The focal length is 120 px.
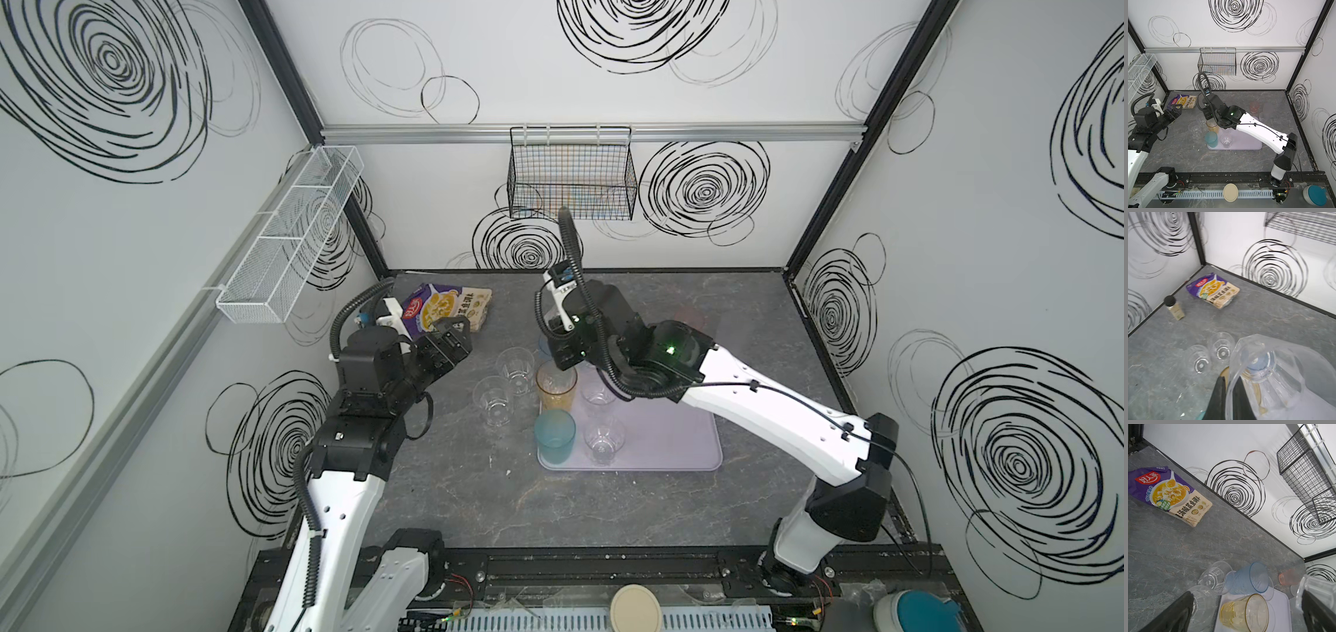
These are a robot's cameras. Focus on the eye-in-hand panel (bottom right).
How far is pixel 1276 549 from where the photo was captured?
27.56 inches

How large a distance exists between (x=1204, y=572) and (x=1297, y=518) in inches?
22.53

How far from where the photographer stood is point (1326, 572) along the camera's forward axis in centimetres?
74.5

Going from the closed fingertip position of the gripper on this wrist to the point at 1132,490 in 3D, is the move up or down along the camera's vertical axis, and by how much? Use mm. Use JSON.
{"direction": "up", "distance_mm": 153}

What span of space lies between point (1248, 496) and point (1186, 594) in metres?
0.58

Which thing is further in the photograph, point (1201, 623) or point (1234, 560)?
point (1234, 560)

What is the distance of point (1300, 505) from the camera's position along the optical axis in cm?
58.4

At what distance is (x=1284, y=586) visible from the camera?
0.60 meters

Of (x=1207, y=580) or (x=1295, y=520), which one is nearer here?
(x=1207, y=580)

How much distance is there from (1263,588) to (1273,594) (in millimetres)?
228

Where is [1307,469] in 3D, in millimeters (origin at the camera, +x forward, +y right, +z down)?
(434, 309, -222)

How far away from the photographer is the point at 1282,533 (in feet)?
2.46

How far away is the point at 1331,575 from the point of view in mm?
710

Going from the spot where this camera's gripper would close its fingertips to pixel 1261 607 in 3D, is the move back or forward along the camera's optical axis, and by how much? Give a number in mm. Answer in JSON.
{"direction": "forward", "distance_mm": 215}

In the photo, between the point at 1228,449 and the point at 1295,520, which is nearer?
the point at 1228,449

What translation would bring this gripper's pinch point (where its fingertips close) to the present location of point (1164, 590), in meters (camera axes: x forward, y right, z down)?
(0.232, -0.183, 0.099)

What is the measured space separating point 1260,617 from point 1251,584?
84mm

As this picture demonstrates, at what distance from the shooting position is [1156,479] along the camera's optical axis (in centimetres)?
43.0

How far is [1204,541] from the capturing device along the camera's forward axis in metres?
0.45

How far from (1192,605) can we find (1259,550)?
0.54 m

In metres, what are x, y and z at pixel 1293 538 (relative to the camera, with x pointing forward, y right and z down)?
(0.768, 0.438, 0.071)

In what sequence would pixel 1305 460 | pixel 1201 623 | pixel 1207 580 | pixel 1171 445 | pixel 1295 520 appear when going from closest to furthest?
pixel 1201 623
pixel 1207 580
pixel 1305 460
pixel 1171 445
pixel 1295 520

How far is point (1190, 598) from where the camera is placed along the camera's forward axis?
0.09 metres

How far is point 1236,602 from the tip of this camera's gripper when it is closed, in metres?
0.26

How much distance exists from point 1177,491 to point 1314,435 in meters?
0.49

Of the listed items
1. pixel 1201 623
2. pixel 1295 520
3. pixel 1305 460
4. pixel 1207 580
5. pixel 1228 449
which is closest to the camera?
pixel 1201 623

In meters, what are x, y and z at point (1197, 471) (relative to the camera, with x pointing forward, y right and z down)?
(0.571, -0.153, -0.247)
